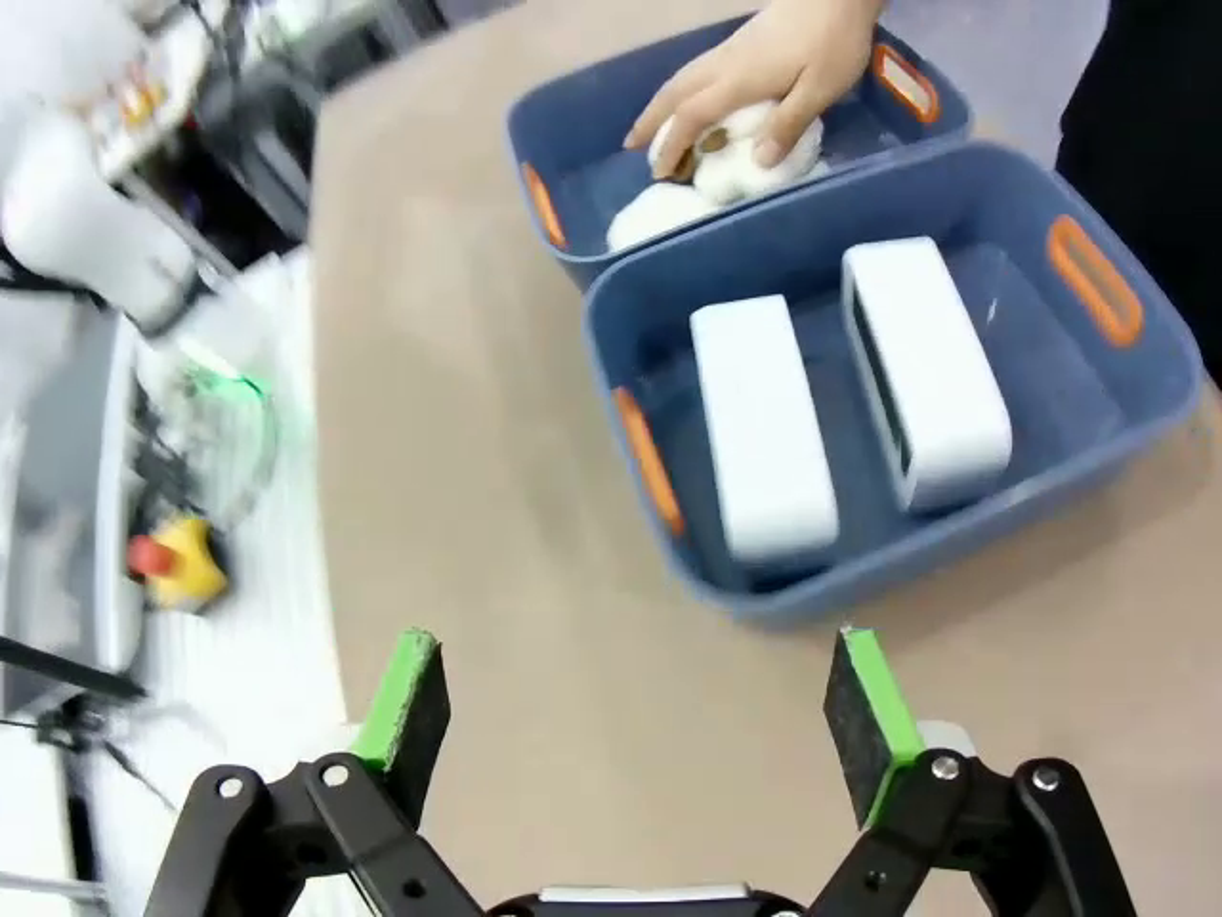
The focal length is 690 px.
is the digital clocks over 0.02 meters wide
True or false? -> true
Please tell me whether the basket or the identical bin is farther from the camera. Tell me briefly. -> The identical bin, it's more distant.
